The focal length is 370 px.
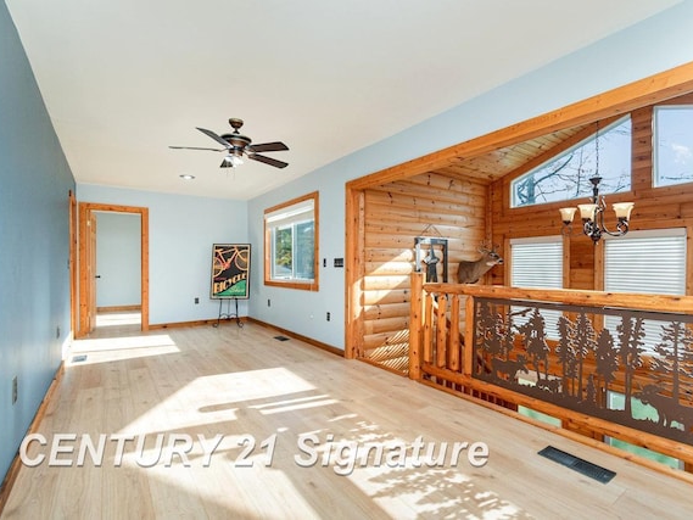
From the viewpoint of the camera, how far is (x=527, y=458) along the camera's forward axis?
2166 mm

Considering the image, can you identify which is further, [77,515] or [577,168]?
[577,168]

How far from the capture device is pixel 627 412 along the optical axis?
223cm

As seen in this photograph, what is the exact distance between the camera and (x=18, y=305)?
220 cm

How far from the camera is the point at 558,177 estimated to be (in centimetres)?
578

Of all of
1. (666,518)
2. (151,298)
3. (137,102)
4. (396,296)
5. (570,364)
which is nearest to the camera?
(666,518)

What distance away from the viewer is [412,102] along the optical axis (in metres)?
3.13

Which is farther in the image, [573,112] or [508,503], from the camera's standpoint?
[573,112]

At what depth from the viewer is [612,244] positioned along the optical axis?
510 centimetres

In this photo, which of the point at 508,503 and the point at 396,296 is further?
the point at 396,296

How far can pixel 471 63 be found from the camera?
251 centimetres

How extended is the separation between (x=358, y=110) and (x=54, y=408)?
137 inches

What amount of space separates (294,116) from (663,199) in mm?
4666

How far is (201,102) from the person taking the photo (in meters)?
3.08

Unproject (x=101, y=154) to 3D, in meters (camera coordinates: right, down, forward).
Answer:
(-2.94, -1.27, 4.49)

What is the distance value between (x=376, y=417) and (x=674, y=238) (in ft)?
14.7

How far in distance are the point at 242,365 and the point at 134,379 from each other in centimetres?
106

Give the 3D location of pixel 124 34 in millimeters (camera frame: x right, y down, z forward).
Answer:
(-1304, -1327, 2195)

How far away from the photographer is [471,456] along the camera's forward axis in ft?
7.20

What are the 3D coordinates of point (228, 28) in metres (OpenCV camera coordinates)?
(-0.68, -1.33, 2.13)

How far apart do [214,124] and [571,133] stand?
202 inches

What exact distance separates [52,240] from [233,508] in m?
3.13

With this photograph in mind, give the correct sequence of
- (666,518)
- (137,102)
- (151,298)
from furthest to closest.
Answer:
(151,298)
(137,102)
(666,518)
